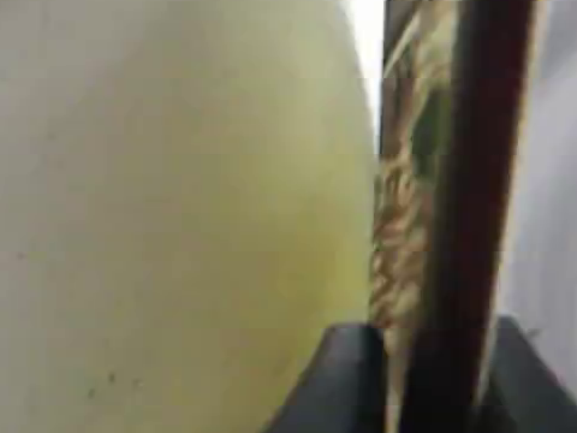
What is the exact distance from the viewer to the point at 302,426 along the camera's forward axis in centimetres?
9.3

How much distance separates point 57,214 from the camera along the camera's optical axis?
178mm

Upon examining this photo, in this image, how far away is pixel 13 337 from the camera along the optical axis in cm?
17.6

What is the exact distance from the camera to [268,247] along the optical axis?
27.2 centimetres

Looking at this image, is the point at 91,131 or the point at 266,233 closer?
the point at 91,131

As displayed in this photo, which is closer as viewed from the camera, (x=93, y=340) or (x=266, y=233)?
(x=93, y=340)

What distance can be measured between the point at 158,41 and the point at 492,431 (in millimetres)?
121

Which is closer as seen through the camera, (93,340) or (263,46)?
(93,340)

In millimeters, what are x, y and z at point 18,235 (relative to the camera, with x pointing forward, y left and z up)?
(170, 40, -3)

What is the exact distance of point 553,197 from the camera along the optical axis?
4.676 ft

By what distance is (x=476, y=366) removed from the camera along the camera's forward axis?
101 mm

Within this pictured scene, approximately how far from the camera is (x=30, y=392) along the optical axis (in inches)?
7.26

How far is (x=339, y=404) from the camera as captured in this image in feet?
0.318

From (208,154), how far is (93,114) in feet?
0.157

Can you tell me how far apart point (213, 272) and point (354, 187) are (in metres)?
0.099

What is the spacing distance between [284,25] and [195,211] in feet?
0.172

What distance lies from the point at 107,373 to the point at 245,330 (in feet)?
0.222

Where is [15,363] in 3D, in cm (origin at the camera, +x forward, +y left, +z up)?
(17.8, 4.2, -2.3)

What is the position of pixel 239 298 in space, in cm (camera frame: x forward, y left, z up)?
(26.3, 1.1, -1.9)

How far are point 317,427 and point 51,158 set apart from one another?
93mm

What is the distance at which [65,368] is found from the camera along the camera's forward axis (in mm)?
193
